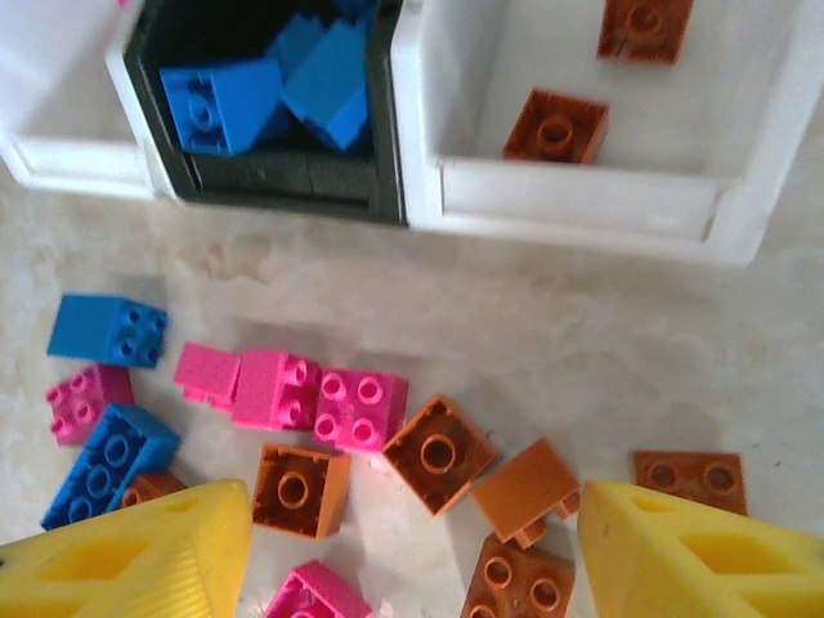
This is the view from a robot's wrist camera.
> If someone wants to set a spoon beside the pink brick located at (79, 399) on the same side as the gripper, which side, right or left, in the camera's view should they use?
right
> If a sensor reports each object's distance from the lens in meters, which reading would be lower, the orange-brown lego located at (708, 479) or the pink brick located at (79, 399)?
the orange-brown lego
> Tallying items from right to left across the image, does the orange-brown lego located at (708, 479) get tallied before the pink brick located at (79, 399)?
yes
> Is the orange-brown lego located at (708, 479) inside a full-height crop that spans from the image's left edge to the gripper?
no
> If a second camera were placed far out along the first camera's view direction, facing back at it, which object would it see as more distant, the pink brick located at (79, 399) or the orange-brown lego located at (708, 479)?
the orange-brown lego
